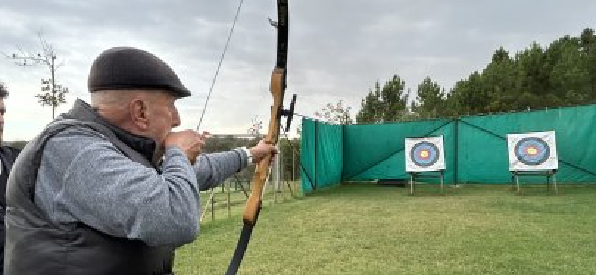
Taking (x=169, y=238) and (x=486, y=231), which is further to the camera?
(x=486, y=231)

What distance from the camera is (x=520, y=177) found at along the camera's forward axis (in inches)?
524

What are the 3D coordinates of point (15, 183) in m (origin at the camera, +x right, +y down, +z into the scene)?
(-0.60, 0.10, 1.00)

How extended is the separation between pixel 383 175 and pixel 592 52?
1748 centimetres

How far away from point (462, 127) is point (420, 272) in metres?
10.1

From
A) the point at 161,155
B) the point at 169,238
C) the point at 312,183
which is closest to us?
the point at 169,238

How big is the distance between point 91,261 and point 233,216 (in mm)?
7768

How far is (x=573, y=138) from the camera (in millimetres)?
12687

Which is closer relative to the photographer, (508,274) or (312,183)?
(508,274)

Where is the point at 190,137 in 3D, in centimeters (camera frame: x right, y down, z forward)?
(-26, 0, 120)

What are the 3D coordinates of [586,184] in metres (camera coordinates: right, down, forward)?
(6.59, 1.11, 12.27)

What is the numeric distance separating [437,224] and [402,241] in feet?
4.38

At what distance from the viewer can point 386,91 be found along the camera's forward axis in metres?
26.1

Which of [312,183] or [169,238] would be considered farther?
[312,183]

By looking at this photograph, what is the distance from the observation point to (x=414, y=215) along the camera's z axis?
26.1 feet

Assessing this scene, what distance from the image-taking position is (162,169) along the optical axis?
104cm

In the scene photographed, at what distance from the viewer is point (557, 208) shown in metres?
8.35

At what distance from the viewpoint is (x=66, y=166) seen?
951 millimetres

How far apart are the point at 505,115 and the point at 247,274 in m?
10.8

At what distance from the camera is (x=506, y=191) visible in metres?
11.4

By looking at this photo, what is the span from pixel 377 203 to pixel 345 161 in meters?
5.10

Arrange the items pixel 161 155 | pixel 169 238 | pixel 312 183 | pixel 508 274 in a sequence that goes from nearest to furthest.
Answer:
pixel 169 238, pixel 161 155, pixel 508 274, pixel 312 183

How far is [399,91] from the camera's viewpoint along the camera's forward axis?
25963 millimetres
